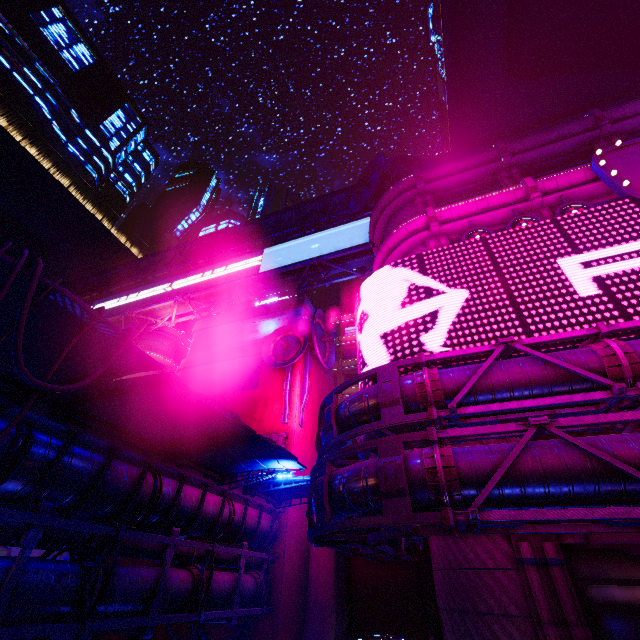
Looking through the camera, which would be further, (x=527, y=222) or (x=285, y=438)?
(x=285, y=438)

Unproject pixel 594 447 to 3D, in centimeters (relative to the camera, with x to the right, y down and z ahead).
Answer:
(640, 297, 746)

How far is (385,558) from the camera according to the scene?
18.7 m

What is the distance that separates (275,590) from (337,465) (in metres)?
8.75

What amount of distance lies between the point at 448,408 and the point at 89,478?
37.1ft

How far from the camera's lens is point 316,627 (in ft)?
54.4

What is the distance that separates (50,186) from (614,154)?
305 ft

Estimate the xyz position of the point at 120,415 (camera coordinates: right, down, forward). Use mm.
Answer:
(-6113, 2926, 9805)

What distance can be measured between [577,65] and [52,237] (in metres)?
94.6

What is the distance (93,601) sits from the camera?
915cm

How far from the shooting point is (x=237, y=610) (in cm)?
1425

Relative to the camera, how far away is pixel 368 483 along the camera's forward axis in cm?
908

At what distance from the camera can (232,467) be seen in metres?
14.0

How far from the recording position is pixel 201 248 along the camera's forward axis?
38.3 m

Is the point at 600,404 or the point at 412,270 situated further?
the point at 412,270

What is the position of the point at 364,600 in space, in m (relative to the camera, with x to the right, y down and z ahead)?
(2.80, 17.67, 20.16)

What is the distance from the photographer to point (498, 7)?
37.5m

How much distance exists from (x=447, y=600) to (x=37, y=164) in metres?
95.9

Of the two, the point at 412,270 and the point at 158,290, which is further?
the point at 158,290

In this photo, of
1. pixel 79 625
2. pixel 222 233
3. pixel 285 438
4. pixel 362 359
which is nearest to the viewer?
pixel 79 625

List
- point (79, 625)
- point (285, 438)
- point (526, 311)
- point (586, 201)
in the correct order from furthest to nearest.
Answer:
point (285, 438) > point (586, 201) > point (526, 311) > point (79, 625)

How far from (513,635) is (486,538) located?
214cm

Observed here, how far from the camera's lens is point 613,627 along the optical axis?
8.04 metres
